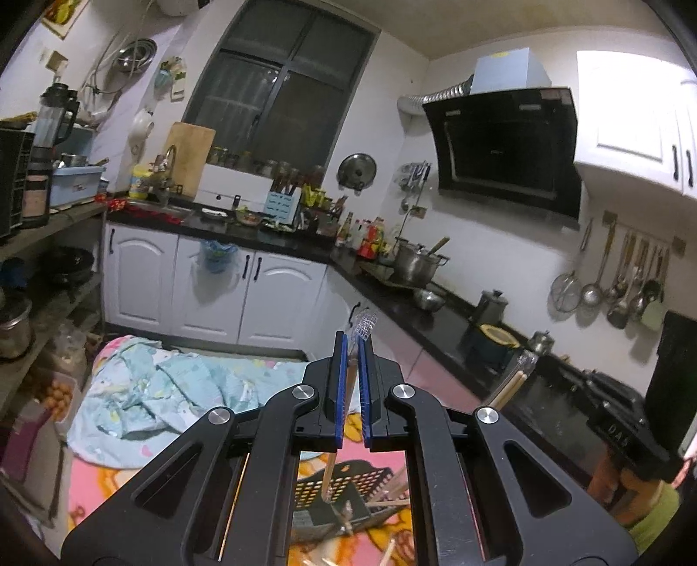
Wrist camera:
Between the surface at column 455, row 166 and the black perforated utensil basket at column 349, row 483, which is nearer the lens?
black perforated utensil basket at column 349, row 483

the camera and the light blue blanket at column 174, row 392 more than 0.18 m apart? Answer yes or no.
yes

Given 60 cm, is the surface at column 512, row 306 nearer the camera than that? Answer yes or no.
no

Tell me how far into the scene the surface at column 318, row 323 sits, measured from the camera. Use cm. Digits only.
150.0

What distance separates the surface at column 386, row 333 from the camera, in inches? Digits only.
38.8

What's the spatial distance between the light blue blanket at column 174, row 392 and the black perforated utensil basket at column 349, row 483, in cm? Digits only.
37.0

